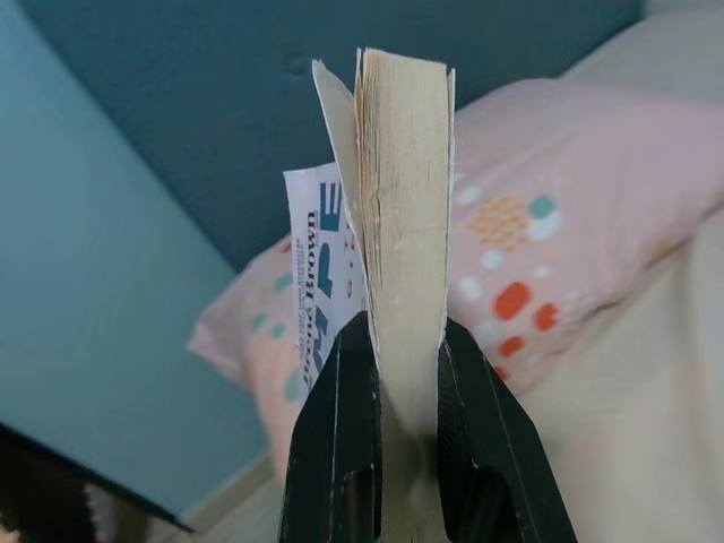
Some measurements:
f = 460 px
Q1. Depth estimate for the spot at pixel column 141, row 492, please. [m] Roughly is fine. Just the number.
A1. 0.87

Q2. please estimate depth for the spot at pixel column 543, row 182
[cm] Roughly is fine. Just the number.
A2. 44

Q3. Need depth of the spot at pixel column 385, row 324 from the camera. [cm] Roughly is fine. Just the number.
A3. 8

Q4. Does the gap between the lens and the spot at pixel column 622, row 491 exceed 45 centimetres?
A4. no

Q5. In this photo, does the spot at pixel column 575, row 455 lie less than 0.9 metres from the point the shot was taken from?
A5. yes

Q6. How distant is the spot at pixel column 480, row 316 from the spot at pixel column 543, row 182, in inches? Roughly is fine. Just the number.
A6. 6

